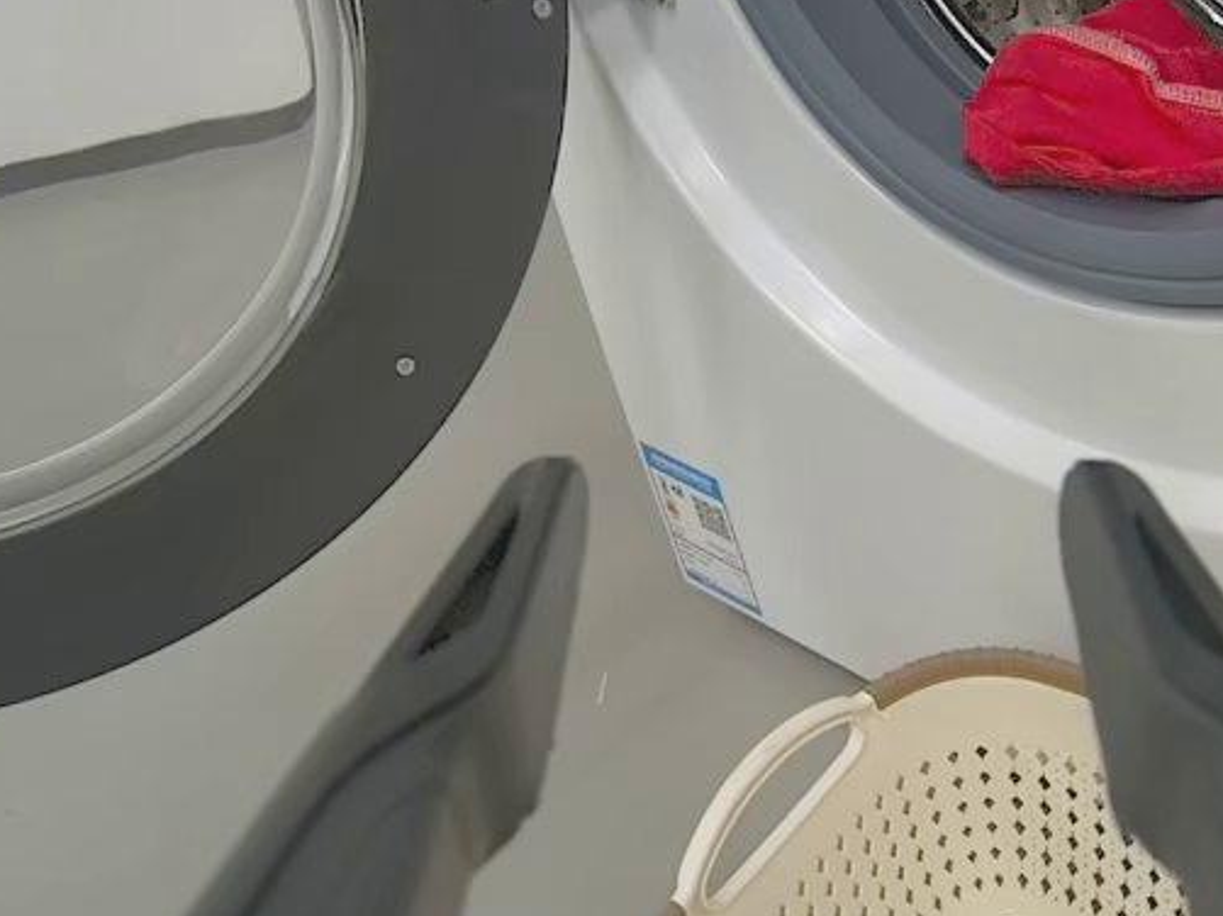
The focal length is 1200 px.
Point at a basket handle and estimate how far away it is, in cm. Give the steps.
Position in the image: (834, 712)
Edges: (676, 897), (860, 692)
Apparent size = √((860 - 676)² + (897 - 692)²) = 275 px
Physical size ≈ 10.0 cm
Depth = focal length × physical size / apparent size = 1200 × 10.0 / 275 = 43.6 cm
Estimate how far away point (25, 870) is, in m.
0.65
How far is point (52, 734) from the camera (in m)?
0.74
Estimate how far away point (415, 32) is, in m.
0.43
